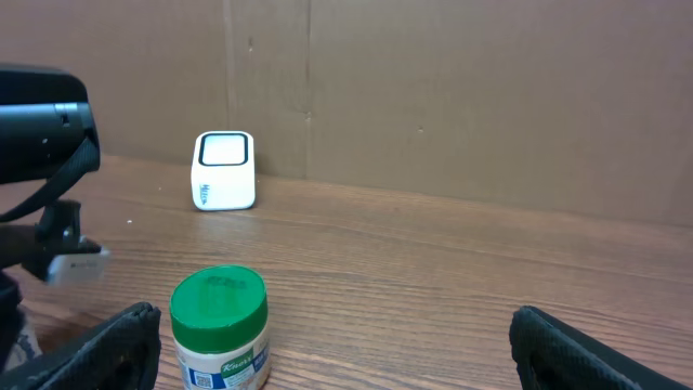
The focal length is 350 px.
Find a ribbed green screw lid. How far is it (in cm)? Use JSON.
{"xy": [220, 296], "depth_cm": 24.7}
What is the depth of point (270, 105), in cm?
61.9
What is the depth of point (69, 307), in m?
0.34
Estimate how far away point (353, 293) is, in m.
0.38
